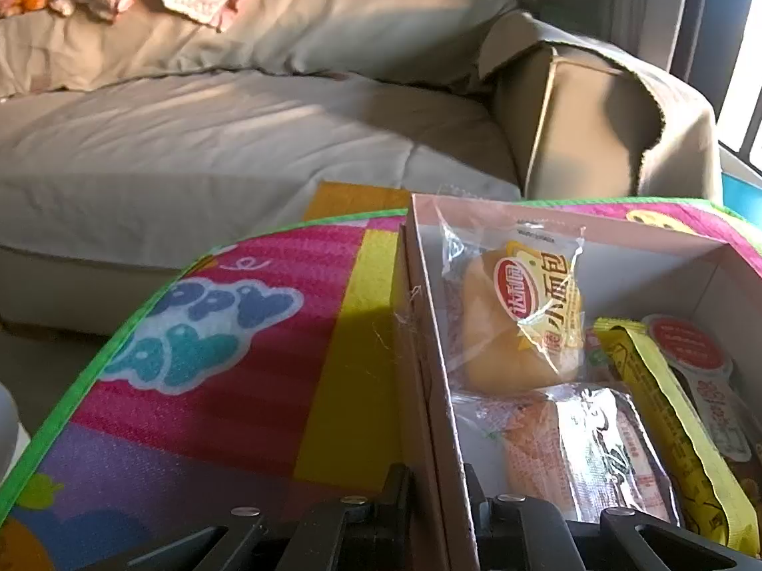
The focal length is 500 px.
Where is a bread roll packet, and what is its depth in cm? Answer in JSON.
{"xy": [513, 300], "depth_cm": 19.8}
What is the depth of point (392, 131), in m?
0.739
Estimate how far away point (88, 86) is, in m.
0.994
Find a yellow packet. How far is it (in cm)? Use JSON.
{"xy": [720, 514], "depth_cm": 14.5}
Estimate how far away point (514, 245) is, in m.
0.211
